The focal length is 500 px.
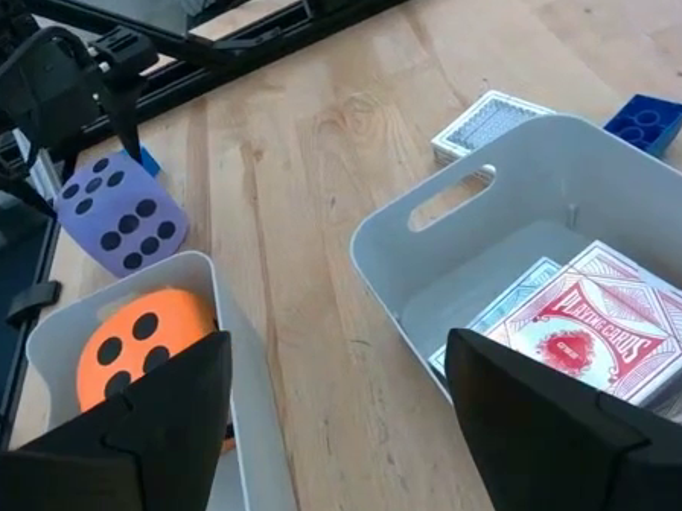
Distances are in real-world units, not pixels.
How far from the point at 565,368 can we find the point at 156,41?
50.4 cm

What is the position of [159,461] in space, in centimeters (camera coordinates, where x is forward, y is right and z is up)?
(6.0, -2.3, -2.7)

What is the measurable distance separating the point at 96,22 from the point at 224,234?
0.279 m

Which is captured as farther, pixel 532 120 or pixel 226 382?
pixel 532 120

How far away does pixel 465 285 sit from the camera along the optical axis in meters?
0.315

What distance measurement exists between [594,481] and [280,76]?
533mm

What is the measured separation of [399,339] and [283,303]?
91mm

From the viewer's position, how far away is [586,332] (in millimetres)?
238

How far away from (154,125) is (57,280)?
220 mm

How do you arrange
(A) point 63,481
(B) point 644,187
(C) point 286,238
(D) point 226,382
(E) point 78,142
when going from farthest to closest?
1. (E) point 78,142
2. (C) point 286,238
3. (B) point 644,187
4. (D) point 226,382
5. (A) point 63,481

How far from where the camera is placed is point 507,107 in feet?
1.233

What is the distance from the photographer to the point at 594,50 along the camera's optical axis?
1.341 feet

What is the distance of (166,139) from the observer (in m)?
0.541

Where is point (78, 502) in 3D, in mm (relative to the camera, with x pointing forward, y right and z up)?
(42, -24, -23)

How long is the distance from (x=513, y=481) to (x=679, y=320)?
19.1cm

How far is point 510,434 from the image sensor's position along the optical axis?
0.269ft

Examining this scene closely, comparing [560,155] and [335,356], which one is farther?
[335,356]

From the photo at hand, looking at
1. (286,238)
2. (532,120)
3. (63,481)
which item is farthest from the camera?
(286,238)

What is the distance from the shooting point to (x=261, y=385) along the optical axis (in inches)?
11.31

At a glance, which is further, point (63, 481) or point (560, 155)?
point (560, 155)

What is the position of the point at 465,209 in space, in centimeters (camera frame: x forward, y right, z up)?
(29.3, 7.0, 2.7)

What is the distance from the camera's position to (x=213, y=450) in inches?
3.38

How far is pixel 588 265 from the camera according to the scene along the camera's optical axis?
0.843ft
